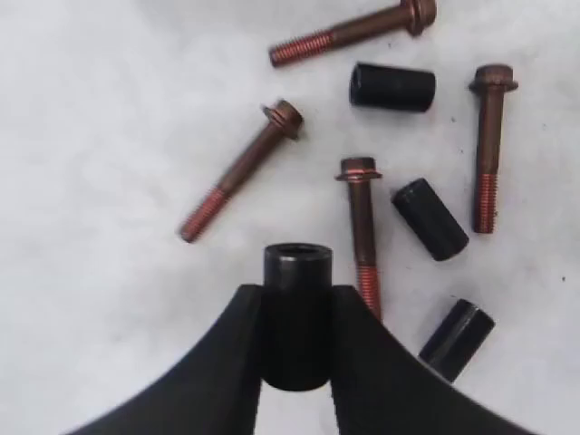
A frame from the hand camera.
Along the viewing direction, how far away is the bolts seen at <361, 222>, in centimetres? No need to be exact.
19 cm.

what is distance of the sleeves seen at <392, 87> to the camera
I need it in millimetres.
188 mm.

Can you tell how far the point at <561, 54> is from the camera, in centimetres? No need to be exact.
21 cm.

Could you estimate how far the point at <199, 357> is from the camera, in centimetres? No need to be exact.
8 cm.

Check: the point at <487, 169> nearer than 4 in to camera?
No.

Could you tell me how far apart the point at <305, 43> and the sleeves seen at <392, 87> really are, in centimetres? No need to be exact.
4 cm.

